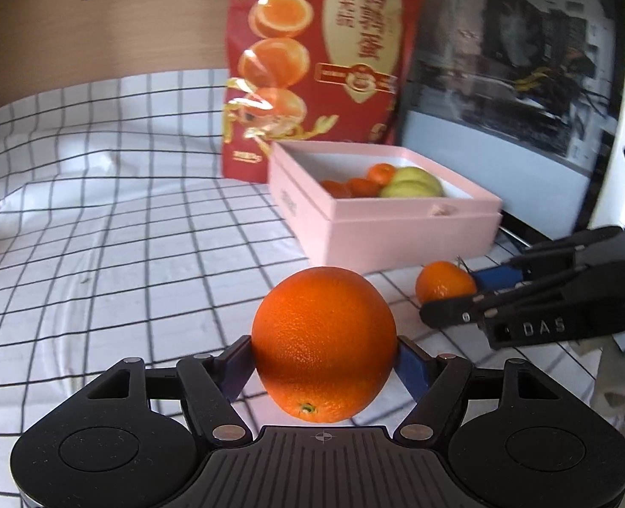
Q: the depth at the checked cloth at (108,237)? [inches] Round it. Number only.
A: 11
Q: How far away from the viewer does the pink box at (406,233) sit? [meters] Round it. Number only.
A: 0.26
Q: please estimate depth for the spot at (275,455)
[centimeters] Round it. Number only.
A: 5
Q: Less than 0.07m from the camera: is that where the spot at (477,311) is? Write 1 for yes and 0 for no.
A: 0
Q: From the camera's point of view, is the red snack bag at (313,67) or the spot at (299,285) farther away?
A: red snack bag at (313,67)
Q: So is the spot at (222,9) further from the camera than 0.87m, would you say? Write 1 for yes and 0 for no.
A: 0
